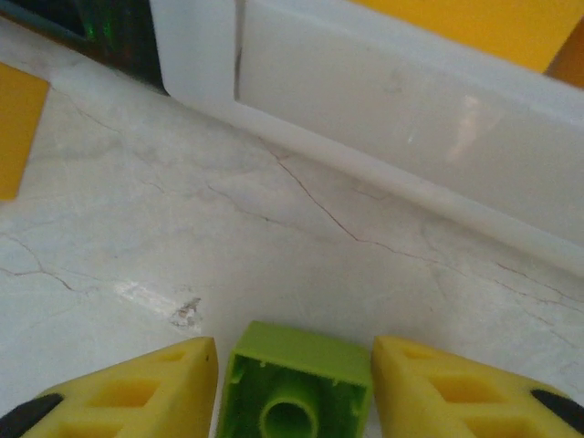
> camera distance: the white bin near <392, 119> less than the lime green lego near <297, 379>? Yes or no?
yes
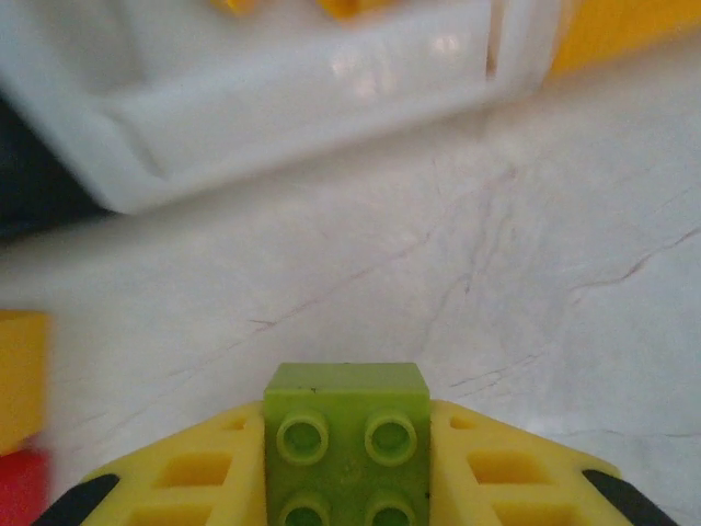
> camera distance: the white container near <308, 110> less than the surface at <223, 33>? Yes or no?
yes
